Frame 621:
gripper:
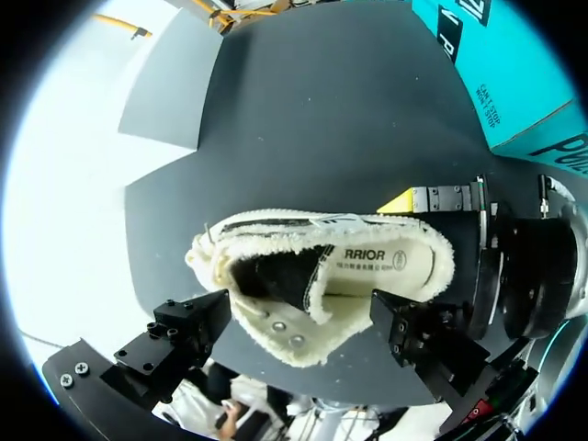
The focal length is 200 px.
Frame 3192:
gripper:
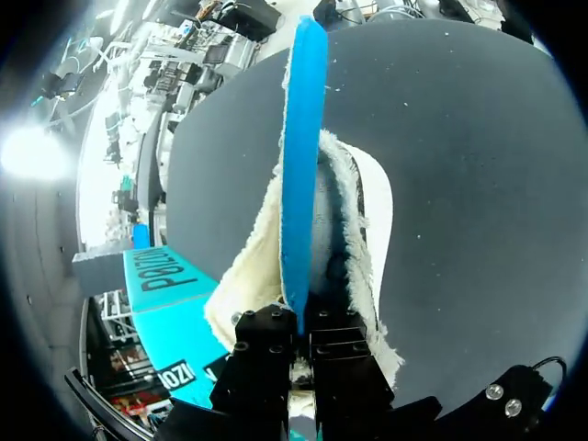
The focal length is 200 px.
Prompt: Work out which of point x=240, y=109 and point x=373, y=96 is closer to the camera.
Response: point x=373, y=96

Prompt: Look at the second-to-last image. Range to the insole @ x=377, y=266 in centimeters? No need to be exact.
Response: about 16 cm

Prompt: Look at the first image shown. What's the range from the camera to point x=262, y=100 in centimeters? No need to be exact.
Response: about 21 cm

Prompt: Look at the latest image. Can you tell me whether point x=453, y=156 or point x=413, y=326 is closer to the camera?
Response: point x=453, y=156

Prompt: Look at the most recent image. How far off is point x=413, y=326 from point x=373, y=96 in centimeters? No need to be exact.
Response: about 19 cm

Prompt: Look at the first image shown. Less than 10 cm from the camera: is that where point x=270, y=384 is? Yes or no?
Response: no

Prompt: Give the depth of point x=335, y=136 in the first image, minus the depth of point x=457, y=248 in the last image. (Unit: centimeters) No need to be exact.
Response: 8 cm

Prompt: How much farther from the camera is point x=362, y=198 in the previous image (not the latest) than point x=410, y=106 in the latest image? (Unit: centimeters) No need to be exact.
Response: 7 cm

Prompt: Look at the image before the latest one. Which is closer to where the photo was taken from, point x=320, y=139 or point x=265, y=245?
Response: point x=265, y=245

